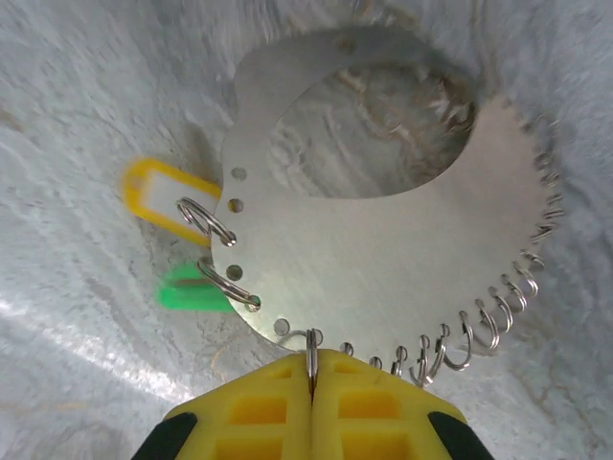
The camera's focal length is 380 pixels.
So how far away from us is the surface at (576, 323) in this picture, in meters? About 0.206 m.
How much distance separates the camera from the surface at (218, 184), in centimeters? About 15.0 cm.
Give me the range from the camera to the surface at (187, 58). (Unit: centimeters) About 14.5 cm.
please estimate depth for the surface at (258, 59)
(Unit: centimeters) About 15.2 cm.
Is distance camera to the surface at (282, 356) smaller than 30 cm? Yes.
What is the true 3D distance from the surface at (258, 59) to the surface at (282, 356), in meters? About 0.125 m.
